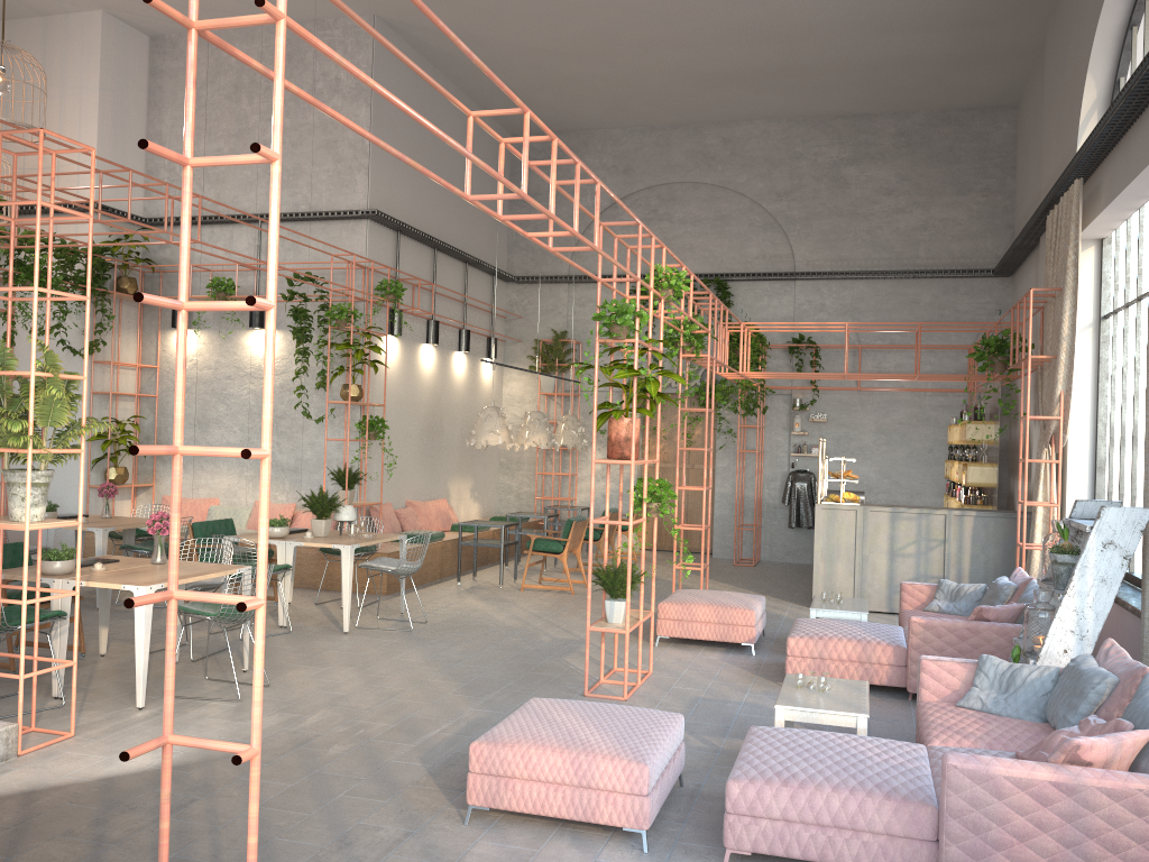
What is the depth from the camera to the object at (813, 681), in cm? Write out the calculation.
Edge pixels: (796, 681), (830, 685)
Real span across the view ≈ 21.0 cm
Span in the image = √((830 - 796)² + (685 - 681)²) = 34 px
Focal length ≈ 1000 px
Distance from the camera = focal length × real span / span in the image = 1000 × 21.0 / 34 = 617.6 cm
